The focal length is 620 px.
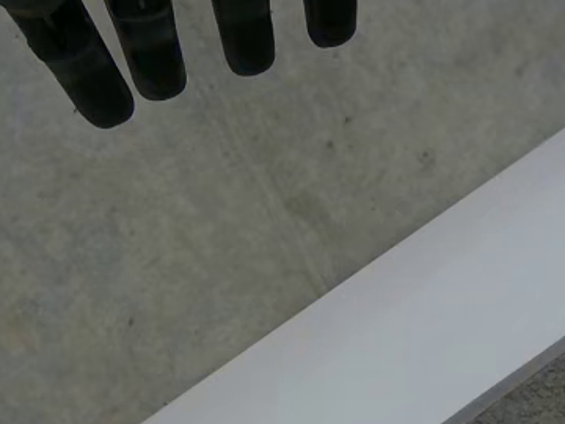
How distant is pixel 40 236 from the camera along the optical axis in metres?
0.660

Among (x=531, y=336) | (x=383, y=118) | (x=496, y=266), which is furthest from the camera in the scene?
(x=383, y=118)

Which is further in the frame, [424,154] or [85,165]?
[424,154]

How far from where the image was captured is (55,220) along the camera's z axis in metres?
0.666

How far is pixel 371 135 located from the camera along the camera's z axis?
2.579ft

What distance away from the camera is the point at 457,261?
60.0 cm

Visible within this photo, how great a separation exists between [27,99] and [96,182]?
0.103 meters

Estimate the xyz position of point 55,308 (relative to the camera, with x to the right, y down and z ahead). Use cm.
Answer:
(-23.5, 10.2, 66.1)

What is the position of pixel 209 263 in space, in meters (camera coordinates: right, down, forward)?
(-0.082, 0.059, 0.714)

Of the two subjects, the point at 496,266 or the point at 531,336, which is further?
the point at 496,266

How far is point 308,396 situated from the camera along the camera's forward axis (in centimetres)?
49.4

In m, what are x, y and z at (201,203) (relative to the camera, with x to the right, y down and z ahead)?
(-0.090, -0.008, 0.714)

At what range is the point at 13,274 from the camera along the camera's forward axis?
651 mm

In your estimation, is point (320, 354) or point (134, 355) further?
point (134, 355)

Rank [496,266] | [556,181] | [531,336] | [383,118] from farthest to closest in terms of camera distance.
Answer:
[383,118]
[556,181]
[496,266]
[531,336]

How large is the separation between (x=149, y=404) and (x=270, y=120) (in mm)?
353

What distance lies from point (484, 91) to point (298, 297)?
1.263 feet

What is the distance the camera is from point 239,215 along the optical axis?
72.7 cm

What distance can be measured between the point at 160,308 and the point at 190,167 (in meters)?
0.161

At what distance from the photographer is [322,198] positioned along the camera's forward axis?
2.497 ft

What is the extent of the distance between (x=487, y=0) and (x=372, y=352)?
1.871 feet

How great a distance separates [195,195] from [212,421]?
0.262 metres

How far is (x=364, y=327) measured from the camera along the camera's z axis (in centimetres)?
57.3
